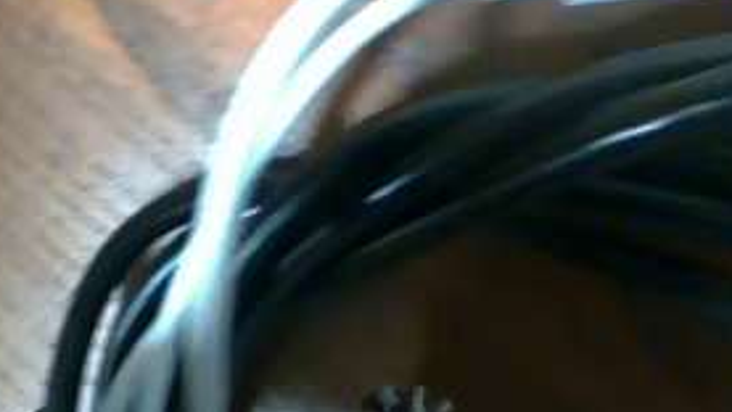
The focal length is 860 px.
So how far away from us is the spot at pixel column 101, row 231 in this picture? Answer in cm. Estimated at 10.6 centimetres.
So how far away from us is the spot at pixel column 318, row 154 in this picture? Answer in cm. Estimated at 9.4 centimetres.
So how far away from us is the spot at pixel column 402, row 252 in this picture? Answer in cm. Estimated at 9.4 centimetres.
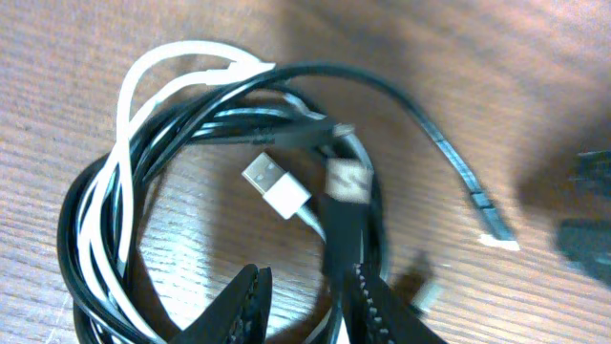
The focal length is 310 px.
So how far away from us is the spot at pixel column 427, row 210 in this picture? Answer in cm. Estimated at 13.4 centimetres.
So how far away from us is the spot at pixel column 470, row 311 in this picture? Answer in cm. Estimated at 13.5 centimetres.
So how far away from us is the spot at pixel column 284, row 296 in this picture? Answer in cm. Estimated at 12.6 centimetres.
